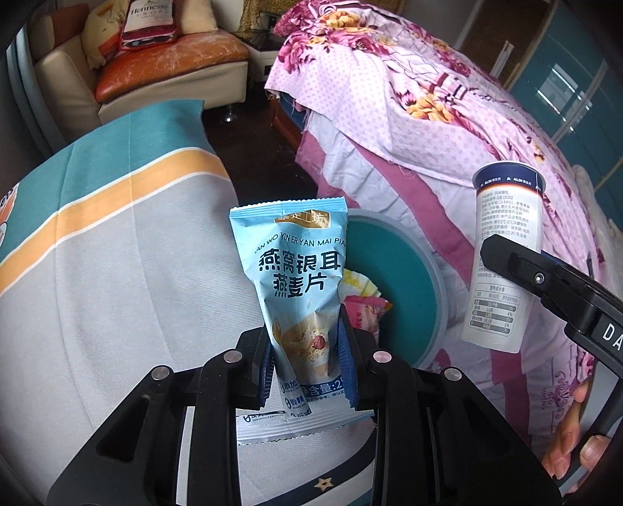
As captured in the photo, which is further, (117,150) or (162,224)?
(117,150)

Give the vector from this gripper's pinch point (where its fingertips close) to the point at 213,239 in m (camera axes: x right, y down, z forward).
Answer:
(-0.081, -0.047, 0.071)

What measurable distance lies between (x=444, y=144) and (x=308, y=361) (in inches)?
12.46

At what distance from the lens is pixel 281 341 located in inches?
3.87

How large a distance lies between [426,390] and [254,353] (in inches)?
2.53

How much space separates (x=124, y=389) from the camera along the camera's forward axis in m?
0.130

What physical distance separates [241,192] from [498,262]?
90.1 centimetres

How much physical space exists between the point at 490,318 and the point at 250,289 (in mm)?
170

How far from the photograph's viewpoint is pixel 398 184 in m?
0.381

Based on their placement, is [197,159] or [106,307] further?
[197,159]

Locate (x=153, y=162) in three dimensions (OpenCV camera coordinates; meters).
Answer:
(-0.180, -0.108, 0.230)

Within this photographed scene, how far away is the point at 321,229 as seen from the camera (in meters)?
0.108

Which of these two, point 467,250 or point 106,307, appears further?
point 467,250

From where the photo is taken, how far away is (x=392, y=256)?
35.7 cm

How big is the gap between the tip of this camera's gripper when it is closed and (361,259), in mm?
282

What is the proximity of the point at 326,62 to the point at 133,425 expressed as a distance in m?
0.559

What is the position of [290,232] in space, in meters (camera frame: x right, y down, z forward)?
(-0.006, -0.009, 0.104)

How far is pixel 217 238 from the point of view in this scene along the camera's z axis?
202mm

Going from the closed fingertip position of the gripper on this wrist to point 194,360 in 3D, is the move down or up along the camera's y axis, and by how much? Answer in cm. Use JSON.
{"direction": "down", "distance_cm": 4.8}

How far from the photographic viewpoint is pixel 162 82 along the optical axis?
0.592 m

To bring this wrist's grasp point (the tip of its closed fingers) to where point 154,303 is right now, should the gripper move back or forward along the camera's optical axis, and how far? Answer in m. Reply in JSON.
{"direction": "forward", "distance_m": 0.039}

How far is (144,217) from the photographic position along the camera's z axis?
19.9cm

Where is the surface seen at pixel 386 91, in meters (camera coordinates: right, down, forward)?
(0.125, -0.247, 0.290)

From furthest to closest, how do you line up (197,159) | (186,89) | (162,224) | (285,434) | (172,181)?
(186,89) > (197,159) > (172,181) > (162,224) > (285,434)

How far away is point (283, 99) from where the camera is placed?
1.919ft

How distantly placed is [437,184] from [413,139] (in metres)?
0.080

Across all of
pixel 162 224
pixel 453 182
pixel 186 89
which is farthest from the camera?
pixel 186 89
